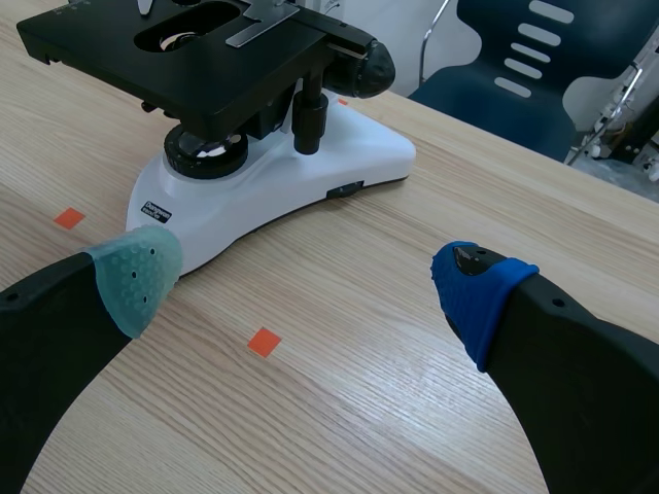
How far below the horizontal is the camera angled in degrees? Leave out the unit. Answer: 53
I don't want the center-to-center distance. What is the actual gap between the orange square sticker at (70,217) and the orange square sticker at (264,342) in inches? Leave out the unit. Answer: 7.7
